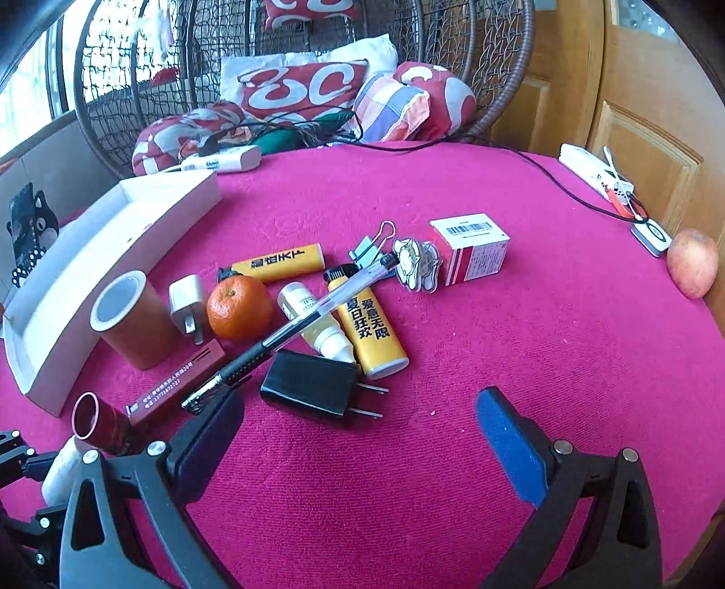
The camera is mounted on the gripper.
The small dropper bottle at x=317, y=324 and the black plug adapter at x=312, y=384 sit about 3.5 centimeters from each other.
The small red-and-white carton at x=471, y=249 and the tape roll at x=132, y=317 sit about 21.3 centimeters from each other.
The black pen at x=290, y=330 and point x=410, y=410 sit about 7.4 centimeters from each other.
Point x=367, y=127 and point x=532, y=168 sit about 30.1 centimeters from each other.
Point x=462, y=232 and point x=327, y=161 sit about 24.7 centimeters from each other.
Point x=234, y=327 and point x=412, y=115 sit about 39.3 centimeters from each other.
